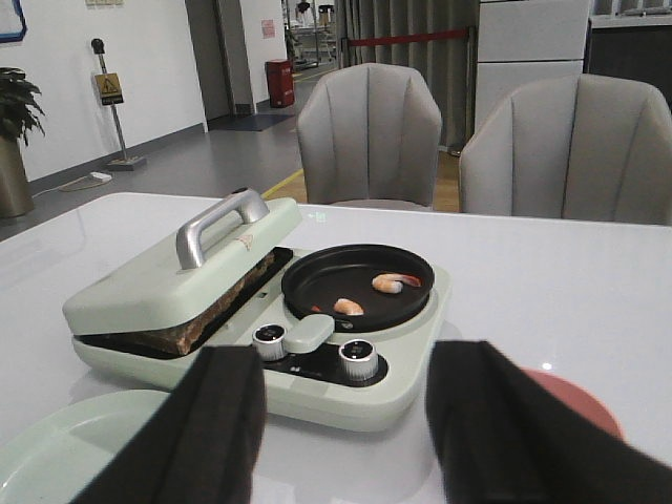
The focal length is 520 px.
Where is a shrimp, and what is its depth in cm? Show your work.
Pixel: (347, 307)
Edge pixels: (335, 303), (363, 311)
Span in the image = √((363 - 335)² + (311 - 303)²) = 29 px
Actual span ≈ 3.0 cm
Depth = focal length × actual span / span in the image = 520 × 3.0 / 29 = 53.8 cm
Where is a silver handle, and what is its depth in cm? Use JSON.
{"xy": [246, 202], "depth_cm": 55.8}
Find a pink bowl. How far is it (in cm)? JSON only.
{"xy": [580, 399], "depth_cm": 40.0}
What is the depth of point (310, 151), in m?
1.766
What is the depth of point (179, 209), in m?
1.038
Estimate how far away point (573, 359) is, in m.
0.527
